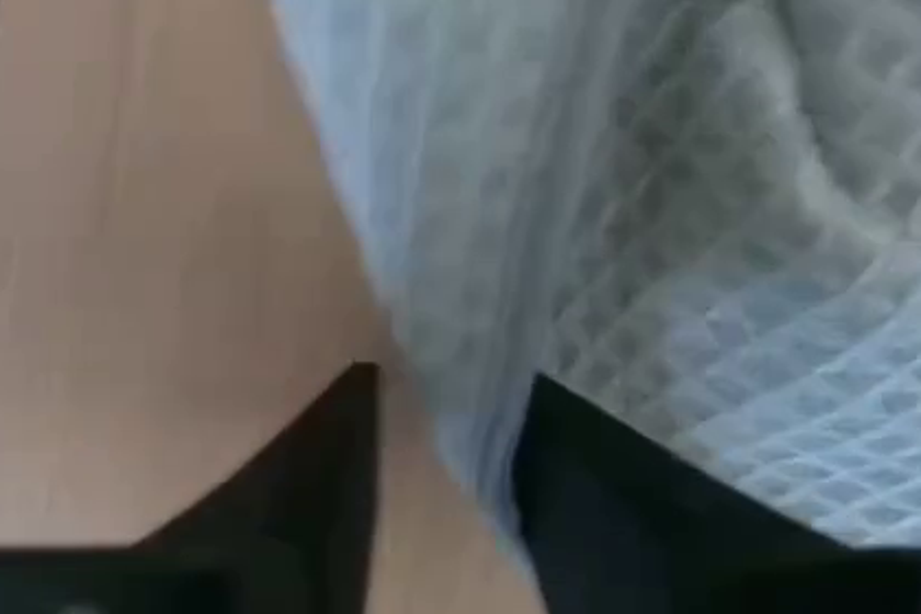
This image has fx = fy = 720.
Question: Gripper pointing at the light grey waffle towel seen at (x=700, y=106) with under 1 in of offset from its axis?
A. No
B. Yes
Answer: A

